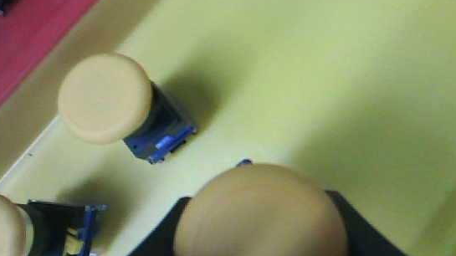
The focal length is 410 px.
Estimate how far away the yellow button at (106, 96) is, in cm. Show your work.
Actual size ≈ 3.7 cm
Edges: (63, 119), (147, 76)
Size in the image = √((147 − 63)² + (119 − 76)²) = 94 px
Depth = focal length × actual size / size in the image = 410 × 3.7 / 94 = 16.1 cm
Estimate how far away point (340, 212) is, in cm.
10.1
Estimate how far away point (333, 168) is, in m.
0.22
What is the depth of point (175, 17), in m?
0.25
